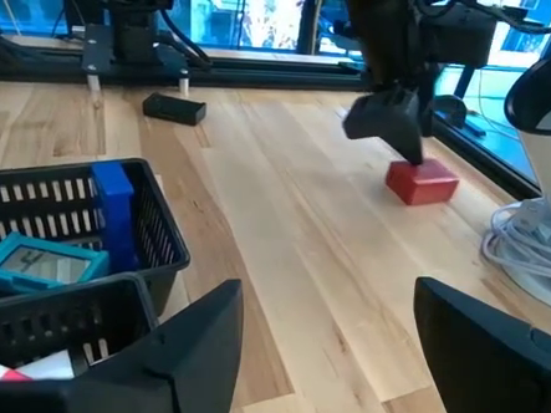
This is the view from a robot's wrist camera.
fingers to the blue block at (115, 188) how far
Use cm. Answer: 16.7
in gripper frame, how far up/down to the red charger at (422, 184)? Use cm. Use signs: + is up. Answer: -4.3
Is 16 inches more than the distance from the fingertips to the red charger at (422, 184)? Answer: Yes.
